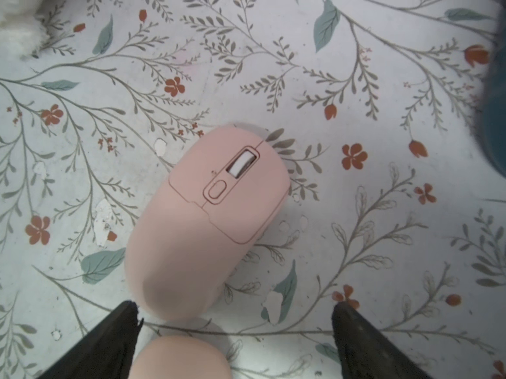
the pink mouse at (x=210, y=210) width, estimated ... 5 centimeters
